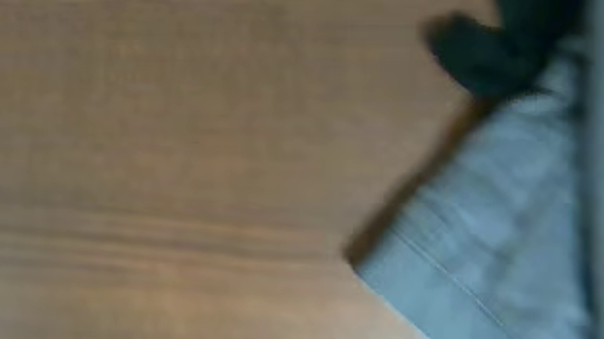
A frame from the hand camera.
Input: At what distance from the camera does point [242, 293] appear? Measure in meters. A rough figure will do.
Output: The depth is 0.39m.
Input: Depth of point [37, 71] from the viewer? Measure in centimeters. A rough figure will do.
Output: The camera is 39cm from point [37, 71].
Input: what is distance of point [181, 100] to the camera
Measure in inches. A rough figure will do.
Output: Depth: 15in.
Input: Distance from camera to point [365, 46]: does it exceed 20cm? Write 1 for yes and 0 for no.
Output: 1
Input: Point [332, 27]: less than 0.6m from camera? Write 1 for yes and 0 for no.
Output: 1
